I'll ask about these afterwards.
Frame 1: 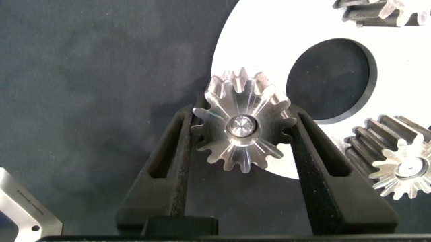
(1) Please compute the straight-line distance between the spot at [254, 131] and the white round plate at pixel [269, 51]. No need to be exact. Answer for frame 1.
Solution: roughly 5 centimeters
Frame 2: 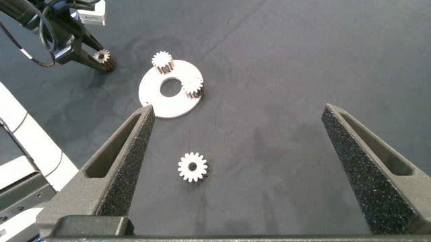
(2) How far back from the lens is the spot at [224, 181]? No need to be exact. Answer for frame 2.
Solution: Roughly 39 centimeters.
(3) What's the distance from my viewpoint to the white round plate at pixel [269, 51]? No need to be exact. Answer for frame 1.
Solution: Close to 12 centimeters.
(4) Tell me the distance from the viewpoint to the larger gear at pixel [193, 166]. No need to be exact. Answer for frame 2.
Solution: It's roughly 40 centimeters from the lens.
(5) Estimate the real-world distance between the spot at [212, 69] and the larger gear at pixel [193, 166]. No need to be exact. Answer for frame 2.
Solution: Straight line: 22 centimeters.
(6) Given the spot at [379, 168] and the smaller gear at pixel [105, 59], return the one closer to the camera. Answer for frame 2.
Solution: The spot at [379, 168], I think.
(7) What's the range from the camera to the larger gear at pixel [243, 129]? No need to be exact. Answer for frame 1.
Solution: Estimated at 11 centimeters.
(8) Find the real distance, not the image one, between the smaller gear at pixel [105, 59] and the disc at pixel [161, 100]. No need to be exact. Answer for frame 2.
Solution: 16 centimeters or so.
